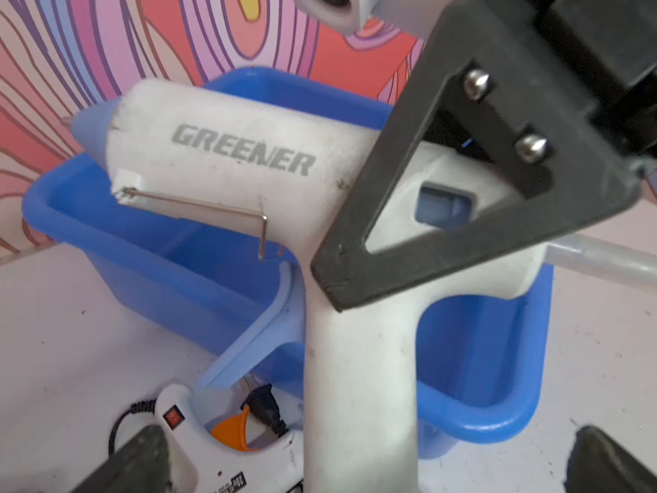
<question>Is point x=75, y=65 more than 950 millimetres from where the picture was taken?</question>
<answer>nope</answer>
<question>Is point x=214, y=7 nearer than 200 millimetres to the camera or not?</question>
<answer>nope</answer>
<question>I'd like the distance from the camera to point x=171, y=422. [millimeters] Digits only.</question>
<answer>329</answer>
<question>Point x=486, y=256: less than 60 millimetres from camera?</question>
<answer>nope</answer>
<question>What's the depth of point x=601, y=142 in this frame? [millimeters] Digits only.</question>
<answer>94</answer>
<question>Please report the distance between the lens and point x=61, y=332. [millimeters] Digits only.</question>
<answer>406</answer>
